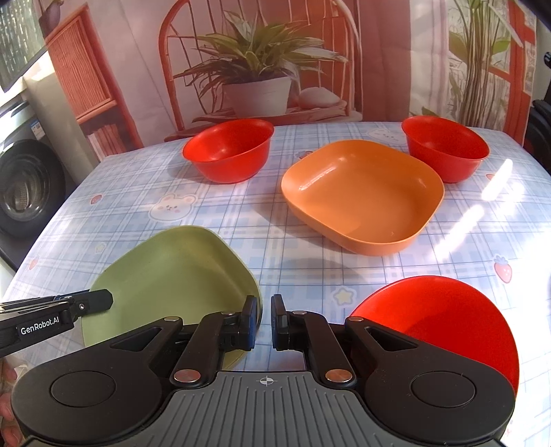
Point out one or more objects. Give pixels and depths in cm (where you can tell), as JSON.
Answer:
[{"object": "orange square plate", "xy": [362, 199], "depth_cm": 24.5}, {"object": "washing machine", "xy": [24, 193]}, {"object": "green square plate", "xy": [165, 275], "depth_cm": 19.9}, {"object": "printed backdrop", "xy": [258, 69], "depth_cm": 43.2}]

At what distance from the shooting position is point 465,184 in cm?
24.0

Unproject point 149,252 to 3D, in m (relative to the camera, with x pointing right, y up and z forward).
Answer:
(-0.095, -0.011, 0.198)

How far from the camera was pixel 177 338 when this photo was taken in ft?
0.266

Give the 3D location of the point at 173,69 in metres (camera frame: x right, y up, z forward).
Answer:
(-0.195, 0.366, 0.438)

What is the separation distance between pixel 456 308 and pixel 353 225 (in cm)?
12.5

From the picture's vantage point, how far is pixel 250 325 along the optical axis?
0.098m

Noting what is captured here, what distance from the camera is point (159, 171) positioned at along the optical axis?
1.261 feet

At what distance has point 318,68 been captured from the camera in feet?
1.389

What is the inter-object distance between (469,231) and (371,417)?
24.5 cm

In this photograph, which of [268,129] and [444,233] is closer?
[444,233]

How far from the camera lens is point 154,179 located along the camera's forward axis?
0.370 m

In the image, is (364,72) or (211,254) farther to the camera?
(364,72)

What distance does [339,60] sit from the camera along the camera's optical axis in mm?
402

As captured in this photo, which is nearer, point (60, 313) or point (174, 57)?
point (60, 313)

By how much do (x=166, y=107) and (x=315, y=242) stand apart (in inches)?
19.95

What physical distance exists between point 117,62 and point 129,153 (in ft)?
0.770

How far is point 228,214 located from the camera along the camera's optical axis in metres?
0.276
